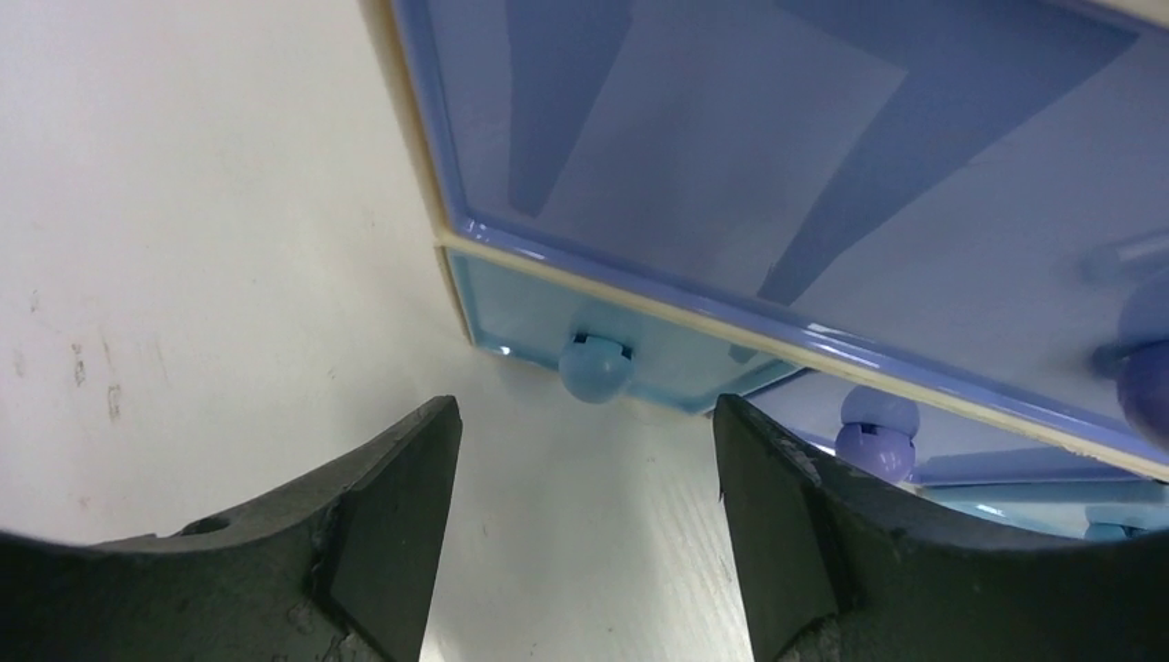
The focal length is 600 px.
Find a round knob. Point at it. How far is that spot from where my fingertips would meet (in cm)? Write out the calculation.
Where the fingertips would meet: pixel (586, 407), depth ≈ 14.9 cm
Round knob: pixel (594, 366), depth ≈ 14.8 cm
Forward = object depth − fingertip depth = 14.8 − 14.9 = -0.1 cm
Right of the fingertips ≈ 0.2 cm
Down from the fingertips ≈ -1.0 cm
Straight-line distance = √(forward² + right² + down²) = √((-0.1)² + 0.2² + (-1.0)²) = 1.0 cm
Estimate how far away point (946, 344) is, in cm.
10.3
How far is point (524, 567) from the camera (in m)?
0.171
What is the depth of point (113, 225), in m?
0.183
